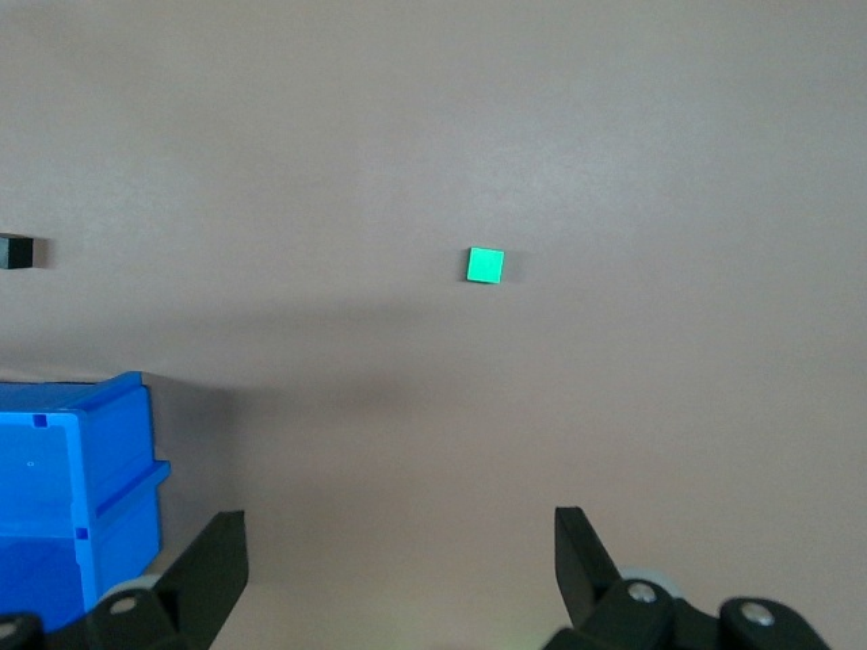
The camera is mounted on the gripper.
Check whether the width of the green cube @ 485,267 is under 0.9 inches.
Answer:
no
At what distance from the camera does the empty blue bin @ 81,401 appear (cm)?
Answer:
53.2
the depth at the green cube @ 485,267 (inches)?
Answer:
22.3
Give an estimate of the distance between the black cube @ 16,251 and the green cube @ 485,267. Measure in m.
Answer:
0.525
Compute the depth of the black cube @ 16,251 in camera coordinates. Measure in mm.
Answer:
583
